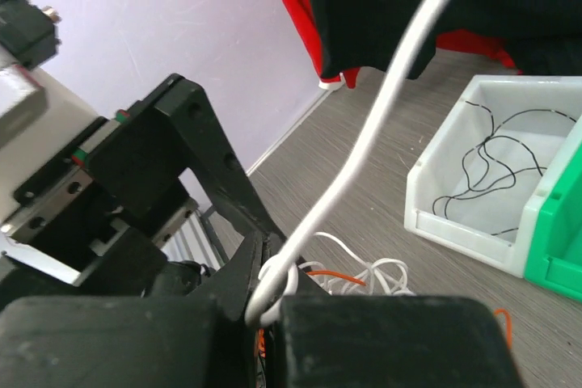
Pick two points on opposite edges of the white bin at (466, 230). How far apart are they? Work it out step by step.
Actual size ≈ 18.3 cm
Edges: (453, 249), (538, 77)
Size in the image = √((538 - 453)² + (249 - 77)²) = 192 px
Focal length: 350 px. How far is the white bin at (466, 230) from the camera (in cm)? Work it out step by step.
Depth = focal length · actual size / size in the image = 350 · 18.3 / 192 = 33.4 cm
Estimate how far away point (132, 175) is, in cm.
16.0
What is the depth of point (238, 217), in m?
0.191
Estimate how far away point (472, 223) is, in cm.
37.5
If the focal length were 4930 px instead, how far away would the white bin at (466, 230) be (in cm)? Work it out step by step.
Depth = focal length · actual size / size in the image = 4930 · 18.3 / 192 = 469.9 cm
